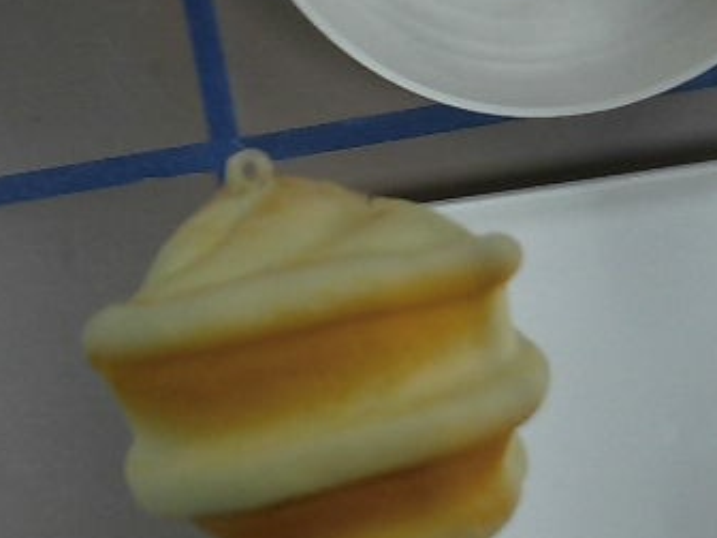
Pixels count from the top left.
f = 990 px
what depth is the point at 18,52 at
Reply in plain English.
The distance from the camera to the point at 18,52 is 31.4 centimetres.

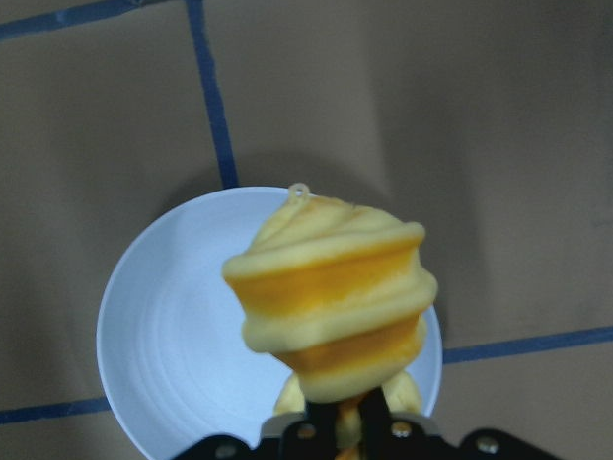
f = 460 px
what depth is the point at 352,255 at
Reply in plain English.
The distance from the camera to the point at 352,255 is 11.5 centimetres.

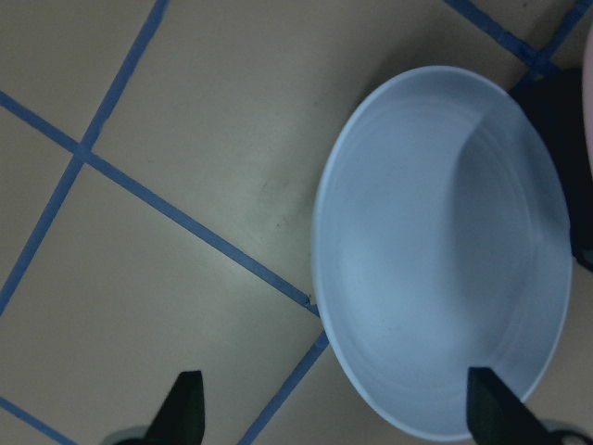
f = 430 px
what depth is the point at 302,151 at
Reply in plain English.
The distance from the camera to the point at 302,151 is 30.5 centimetres.

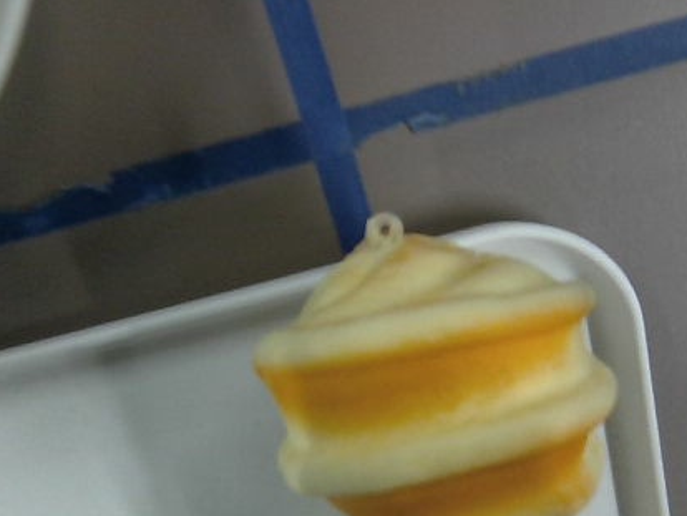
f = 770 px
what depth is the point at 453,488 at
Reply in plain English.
The distance from the camera to the point at 453,488 is 11.4 centimetres.

